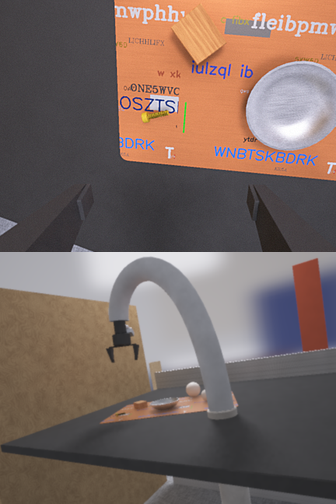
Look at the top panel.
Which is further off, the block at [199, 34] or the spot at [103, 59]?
The farther one is the spot at [103, 59].
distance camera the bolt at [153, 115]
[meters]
Roughly 0.346 m from the viewpoint.
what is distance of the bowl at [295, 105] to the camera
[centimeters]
31.9 cm from the camera.
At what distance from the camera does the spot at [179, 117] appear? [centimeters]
The spot at [179, 117] sits about 35.4 cm away.
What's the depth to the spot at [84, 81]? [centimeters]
That's 35.2 cm.
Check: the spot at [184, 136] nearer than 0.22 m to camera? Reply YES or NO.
NO
